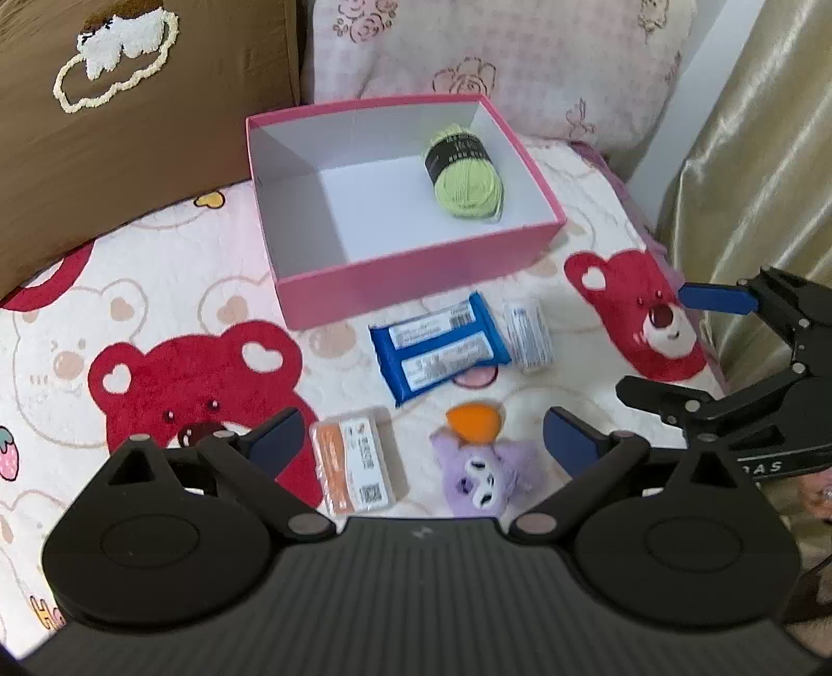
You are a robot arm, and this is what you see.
[request] Of the two, the small white box at (527, 338) and the pink box at (416, 271), which one is farther back? Use a full sentence.
[reply] Measured from the camera, the farther of the small white box at (527, 338) and the pink box at (416, 271) is the small white box.
[request] Of the two, the purple plush and the green yarn ball at (467, 182), which one is farther back? Use a full sentence.
[reply] Measured from the camera, the farther of the purple plush and the green yarn ball at (467, 182) is the green yarn ball.
[request] Of the two, the blue snack packet at (441, 354) and the orange-and-white packet at (359, 468), which one is farther back? Use a full sentence.
[reply] Measured from the camera, the farther of the blue snack packet at (441, 354) and the orange-and-white packet at (359, 468) is the blue snack packet.
[request] Am I right that the orange ball at (472, 421) is wider than 2cm?
[reply] yes
[request] please estimate depth for the orange ball at (472, 421)
Use a full sentence.
[reply] Seen from the camera, the orange ball at (472, 421) lies at a depth of 35.8cm.
